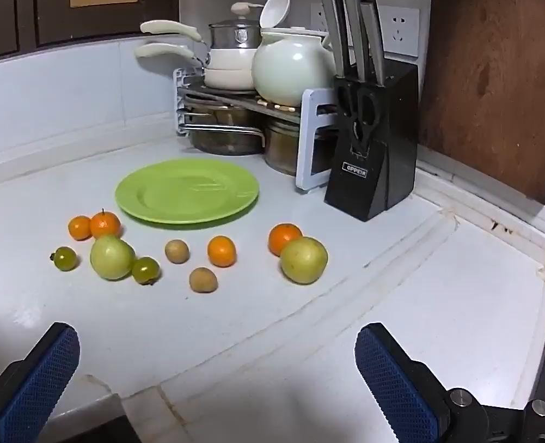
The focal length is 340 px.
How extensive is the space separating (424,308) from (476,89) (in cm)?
34.3

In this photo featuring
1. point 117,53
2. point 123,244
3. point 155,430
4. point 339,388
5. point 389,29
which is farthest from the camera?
point 117,53

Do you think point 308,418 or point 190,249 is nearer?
point 308,418

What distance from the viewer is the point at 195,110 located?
64.1cm

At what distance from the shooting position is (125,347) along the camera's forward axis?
0.260 metres

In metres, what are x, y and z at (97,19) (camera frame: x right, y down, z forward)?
(-0.373, -0.461, 0.579)

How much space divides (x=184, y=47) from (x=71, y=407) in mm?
662

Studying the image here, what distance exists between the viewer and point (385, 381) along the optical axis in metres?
0.089

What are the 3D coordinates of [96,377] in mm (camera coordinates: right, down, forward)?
(-140, 130, 227)

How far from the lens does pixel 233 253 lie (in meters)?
0.363

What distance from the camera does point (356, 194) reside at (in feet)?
1.573

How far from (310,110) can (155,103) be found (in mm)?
426

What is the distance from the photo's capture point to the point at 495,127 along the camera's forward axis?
1.380 feet

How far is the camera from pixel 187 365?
254 mm

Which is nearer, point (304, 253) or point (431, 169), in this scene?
point (304, 253)

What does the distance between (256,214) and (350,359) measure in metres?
0.259

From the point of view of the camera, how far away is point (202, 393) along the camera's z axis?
0.233 metres

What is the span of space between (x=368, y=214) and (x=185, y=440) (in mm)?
379

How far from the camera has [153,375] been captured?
9.48 inches

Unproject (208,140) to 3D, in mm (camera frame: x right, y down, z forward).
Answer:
(-129, -166, 666)

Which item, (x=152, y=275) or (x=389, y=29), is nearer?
(x=152, y=275)

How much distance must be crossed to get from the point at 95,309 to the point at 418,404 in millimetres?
309

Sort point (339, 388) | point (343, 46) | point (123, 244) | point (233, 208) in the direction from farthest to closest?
point (233, 208), point (343, 46), point (123, 244), point (339, 388)
